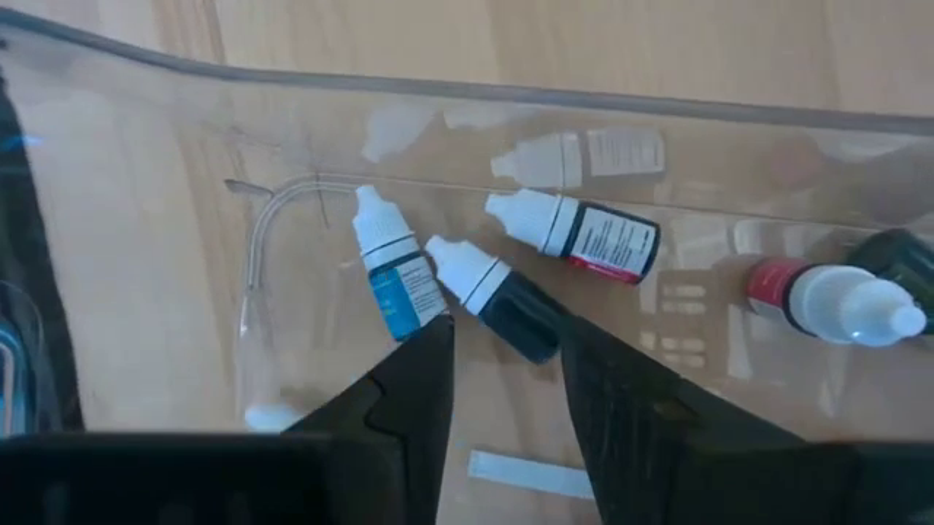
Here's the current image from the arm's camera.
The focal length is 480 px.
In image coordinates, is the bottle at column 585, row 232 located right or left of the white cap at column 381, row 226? right
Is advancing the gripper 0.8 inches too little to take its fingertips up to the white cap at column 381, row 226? yes
